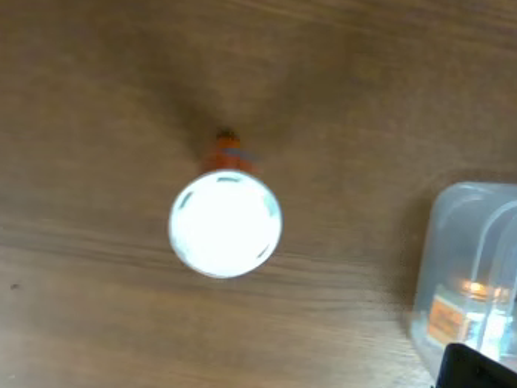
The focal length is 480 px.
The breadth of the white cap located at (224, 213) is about 0.03 meters.
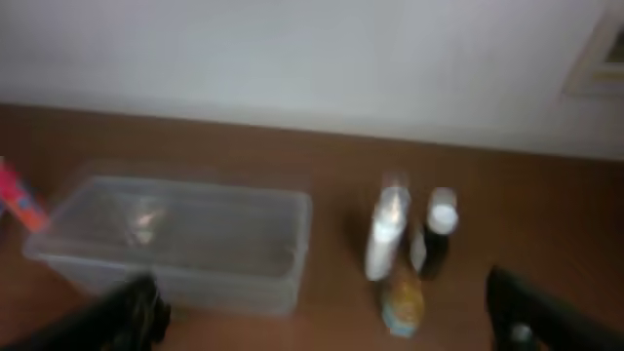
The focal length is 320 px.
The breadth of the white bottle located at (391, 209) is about 0.04 meters.
